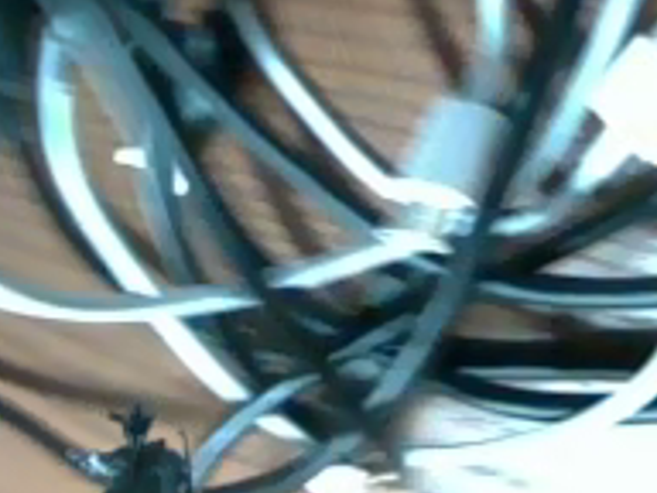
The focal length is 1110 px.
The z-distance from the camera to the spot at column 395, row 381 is 18.6 centimetres.
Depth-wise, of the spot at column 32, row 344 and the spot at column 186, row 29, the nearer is the spot at column 186, row 29.
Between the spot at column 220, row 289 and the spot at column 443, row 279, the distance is 4.9 centimetres.
